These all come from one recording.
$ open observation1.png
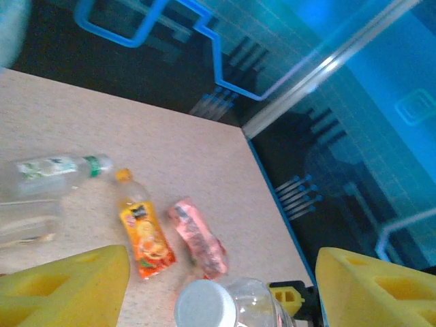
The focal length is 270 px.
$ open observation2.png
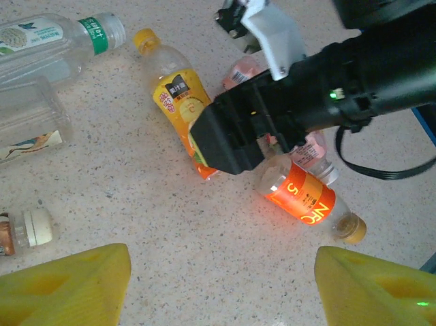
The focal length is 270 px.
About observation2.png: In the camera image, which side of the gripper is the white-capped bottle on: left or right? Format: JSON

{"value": "left"}

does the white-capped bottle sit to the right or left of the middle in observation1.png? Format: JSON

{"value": "left"}

